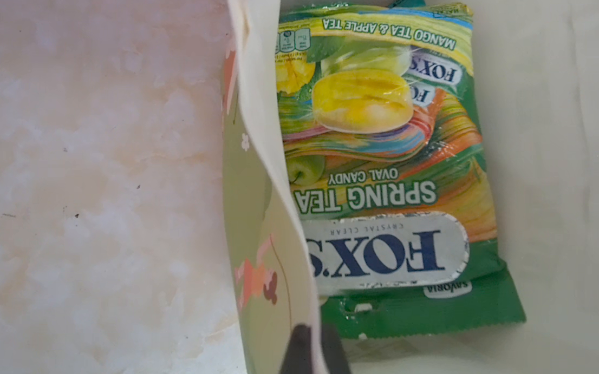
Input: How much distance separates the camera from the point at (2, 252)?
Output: 27.7 centimetres
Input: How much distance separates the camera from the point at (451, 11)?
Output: 18.0 centimetres
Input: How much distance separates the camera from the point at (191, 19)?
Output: 30.6 centimetres
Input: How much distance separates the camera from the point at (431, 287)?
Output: 19.6 centimetres
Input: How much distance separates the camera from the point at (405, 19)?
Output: 17.6 centimetres
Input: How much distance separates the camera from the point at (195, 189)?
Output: 30.6 centimetres
